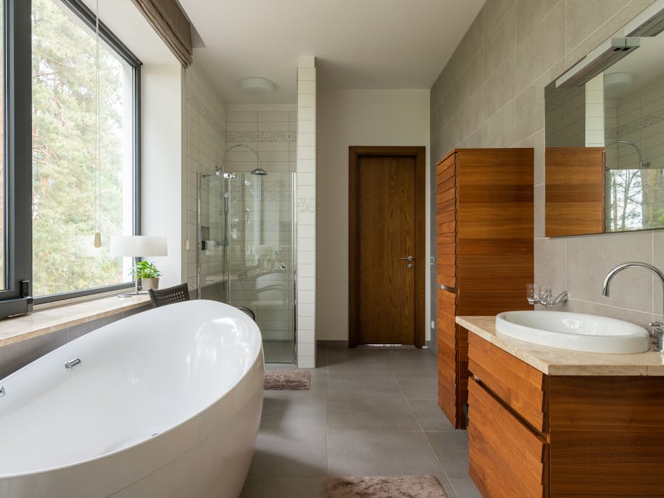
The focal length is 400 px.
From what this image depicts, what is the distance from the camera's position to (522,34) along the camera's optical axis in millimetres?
2323

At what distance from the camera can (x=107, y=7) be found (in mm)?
2577

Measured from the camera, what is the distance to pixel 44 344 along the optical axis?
168 cm

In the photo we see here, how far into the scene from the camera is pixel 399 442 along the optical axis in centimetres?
220

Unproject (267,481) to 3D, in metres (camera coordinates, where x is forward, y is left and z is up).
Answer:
(1.80, 0.29, -1.04)

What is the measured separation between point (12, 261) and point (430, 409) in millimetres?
2516

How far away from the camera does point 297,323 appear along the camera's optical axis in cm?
364

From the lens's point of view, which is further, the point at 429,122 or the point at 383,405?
the point at 429,122

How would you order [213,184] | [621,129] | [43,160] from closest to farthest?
[621,129] < [43,160] < [213,184]

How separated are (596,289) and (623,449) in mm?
733

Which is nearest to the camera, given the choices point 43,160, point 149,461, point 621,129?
point 149,461

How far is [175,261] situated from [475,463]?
2.60m

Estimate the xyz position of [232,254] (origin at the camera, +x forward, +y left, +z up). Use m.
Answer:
(3.70, 0.92, -0.05)

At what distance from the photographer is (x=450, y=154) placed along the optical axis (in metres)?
2.42

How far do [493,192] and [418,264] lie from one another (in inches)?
86.0

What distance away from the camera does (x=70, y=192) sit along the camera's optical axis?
2415 mm

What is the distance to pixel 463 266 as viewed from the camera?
2285 millimetres

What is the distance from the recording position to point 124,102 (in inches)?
125

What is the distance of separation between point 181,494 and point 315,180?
3.01 m

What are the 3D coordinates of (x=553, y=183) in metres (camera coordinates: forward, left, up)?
(2.03, -1.10, 0.33)

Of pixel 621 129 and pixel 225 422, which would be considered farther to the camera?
pixel 621 129

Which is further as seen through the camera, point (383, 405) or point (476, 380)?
point (383, 405)

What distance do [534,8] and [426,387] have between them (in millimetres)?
2543
